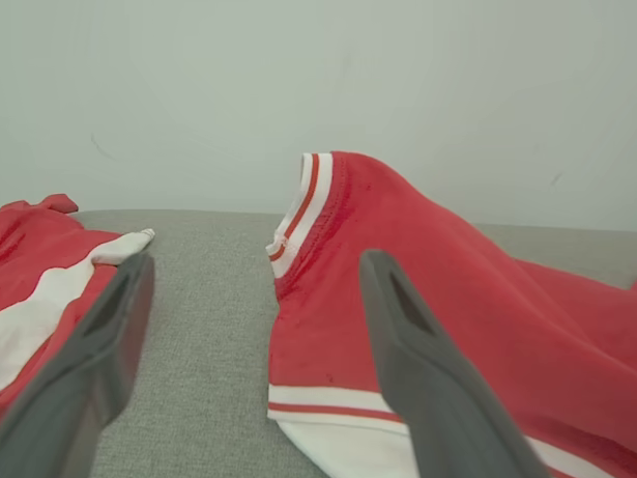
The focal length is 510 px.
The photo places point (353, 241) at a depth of 267 mm.
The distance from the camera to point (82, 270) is 332 mm.
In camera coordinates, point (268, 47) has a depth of 617 mm.
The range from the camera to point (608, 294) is 313 mm.
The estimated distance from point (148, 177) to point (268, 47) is 239 mm.
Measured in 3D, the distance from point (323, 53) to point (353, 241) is 419 mm.
